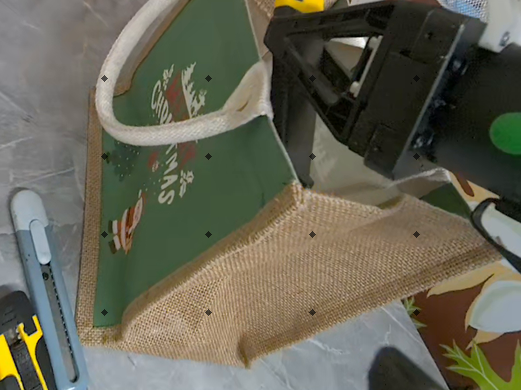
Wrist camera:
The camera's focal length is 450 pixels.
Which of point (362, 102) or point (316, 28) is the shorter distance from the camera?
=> point (362, 102)
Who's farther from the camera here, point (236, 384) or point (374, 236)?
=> point (236, 384)
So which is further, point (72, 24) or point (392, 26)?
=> point (72, 24)
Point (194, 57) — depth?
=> 33 cm
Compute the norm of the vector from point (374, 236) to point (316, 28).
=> 14 cm
